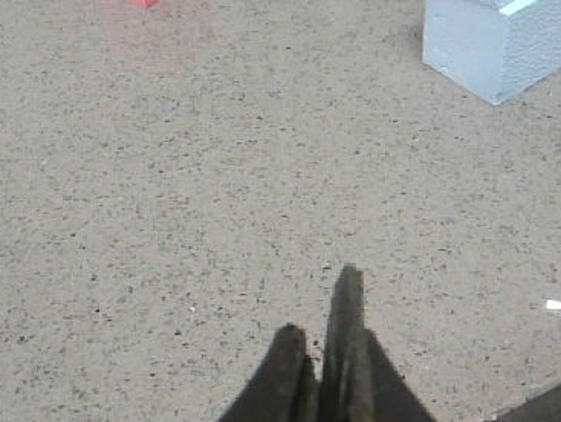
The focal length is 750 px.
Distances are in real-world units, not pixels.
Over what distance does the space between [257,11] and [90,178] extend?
18.0cm

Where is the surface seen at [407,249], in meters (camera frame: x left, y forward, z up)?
(-0.060, 0.350, -0.018)

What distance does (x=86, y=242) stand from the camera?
376mm

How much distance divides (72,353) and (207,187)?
0.363ft

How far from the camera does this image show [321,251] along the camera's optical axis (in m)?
0.355

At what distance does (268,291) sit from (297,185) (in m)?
0.070

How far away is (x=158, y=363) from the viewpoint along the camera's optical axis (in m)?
0.321

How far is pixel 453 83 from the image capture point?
1.426 ft

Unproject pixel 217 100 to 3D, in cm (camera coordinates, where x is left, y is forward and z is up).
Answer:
(3.7, 44.8, 6.6)

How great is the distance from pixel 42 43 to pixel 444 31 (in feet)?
0.873

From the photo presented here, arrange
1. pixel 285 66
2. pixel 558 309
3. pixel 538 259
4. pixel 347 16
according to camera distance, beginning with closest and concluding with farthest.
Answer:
pixel 558 309
pixel 538 259
pixel 285 66
pixel 347 16

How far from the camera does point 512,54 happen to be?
0.396 meters

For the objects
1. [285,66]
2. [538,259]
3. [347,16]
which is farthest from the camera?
[347,16]

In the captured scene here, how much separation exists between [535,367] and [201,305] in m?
0.147

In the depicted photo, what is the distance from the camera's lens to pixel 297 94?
444mm

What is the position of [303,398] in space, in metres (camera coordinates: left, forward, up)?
(-0.003, 0.104, -0.026)

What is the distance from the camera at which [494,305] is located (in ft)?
1.058

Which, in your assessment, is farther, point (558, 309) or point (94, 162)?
point (94, 162)

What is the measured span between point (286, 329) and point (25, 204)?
309 mm

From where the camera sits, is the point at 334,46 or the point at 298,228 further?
the point at 334,46

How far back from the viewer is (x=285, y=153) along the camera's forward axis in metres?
0.408

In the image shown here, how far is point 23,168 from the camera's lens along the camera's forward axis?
422mm

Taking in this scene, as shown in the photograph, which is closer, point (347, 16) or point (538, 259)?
point (538, 259)
